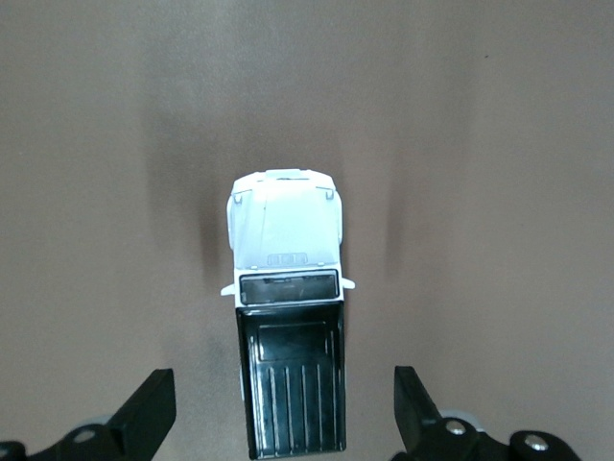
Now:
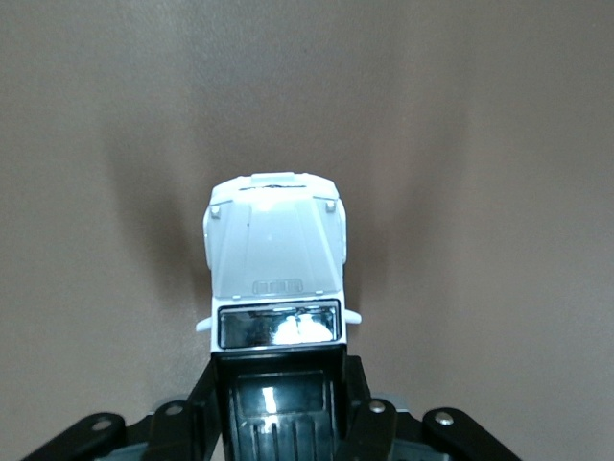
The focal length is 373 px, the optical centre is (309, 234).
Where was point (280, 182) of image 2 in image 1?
moved
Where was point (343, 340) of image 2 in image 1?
moved
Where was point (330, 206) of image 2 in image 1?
moved
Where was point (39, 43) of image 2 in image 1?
[196, 423]
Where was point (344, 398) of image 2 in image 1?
on the gripper
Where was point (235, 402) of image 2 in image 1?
moved
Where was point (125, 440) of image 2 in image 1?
on the gripper
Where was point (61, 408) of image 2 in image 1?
out of view
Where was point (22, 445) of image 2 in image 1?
out of view
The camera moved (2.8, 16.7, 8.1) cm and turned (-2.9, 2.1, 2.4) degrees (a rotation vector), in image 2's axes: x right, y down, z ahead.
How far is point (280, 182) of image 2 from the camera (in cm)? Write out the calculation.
Match in image 1: it moved, so can't triangulate
Depth by eye: about 12.7 cm
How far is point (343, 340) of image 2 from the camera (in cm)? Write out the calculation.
Match in image 1: it moved, so can't triangulate
Depth by eye: about 12.7 cm
